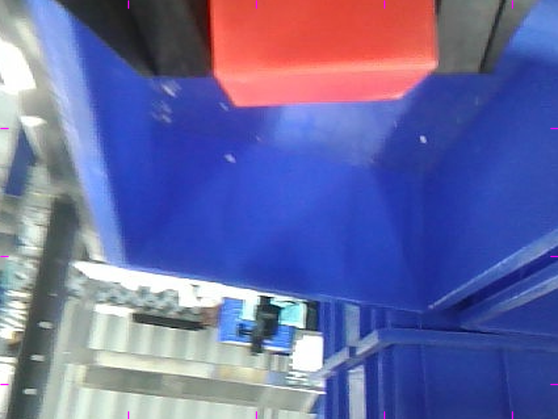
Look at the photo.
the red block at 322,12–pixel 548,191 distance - 42.6 cm
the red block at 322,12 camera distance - 9.2 cm
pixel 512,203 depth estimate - 52.3 cm
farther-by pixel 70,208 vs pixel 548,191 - 50.4 cm
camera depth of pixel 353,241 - 70.2 cm
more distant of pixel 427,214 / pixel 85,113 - pixel 427,214
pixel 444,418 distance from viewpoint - 67.4 cm
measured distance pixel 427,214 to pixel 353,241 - 8.9 cm
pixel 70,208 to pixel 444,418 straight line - 60.6 cm
